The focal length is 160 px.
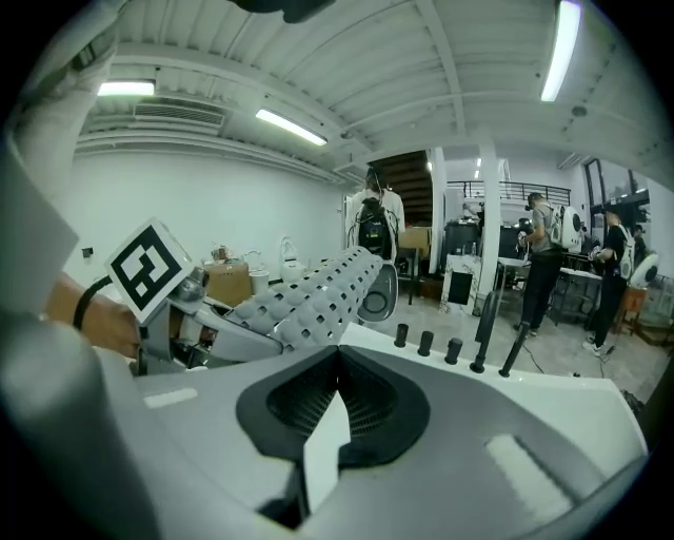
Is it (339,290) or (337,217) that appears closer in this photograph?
(339,290)

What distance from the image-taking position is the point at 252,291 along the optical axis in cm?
233.6

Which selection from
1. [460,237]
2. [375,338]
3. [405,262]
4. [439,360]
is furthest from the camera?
[405,262]

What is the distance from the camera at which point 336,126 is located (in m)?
1.88

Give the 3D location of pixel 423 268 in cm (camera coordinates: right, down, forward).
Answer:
(152.4, 5.0, 277.8)

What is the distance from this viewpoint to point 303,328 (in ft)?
0.63

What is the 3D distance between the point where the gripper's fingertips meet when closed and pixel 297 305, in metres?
0.11

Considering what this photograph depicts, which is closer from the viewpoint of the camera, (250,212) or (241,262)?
(241,262)

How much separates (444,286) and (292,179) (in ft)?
11.67

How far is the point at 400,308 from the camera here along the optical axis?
6.944 ft

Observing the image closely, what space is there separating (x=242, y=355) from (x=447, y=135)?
3.27m

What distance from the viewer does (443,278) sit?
7.904 ft

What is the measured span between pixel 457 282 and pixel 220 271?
10.047 feet

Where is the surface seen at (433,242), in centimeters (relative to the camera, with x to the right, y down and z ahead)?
(156.9, -40.7, 250.8)

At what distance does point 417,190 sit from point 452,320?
3012 mm

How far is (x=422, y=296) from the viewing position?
247.5 centimetres

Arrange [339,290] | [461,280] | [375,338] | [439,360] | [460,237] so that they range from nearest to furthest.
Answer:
[339,290]
[439,360]
[375,338]
[461,280]
[460,237]

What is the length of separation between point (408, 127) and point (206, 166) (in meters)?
3.38

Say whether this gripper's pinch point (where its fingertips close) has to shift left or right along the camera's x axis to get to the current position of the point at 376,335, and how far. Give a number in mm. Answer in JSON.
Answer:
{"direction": "right", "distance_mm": 151}

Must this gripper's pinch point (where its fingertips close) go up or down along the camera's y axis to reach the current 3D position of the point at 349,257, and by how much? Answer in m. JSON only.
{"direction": "up", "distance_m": 0.069}

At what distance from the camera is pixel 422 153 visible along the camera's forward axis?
2.50 meters

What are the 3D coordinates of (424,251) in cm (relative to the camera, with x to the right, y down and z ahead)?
(136.4, -23.4, 244.6)

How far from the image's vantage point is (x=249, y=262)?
2.55 metres

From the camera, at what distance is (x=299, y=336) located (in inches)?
7.25

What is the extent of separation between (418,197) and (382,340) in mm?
3941

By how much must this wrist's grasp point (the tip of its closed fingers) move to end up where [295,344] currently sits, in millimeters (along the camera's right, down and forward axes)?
(-50, 43, 72)

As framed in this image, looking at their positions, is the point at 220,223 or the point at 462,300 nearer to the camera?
the point at 462,300
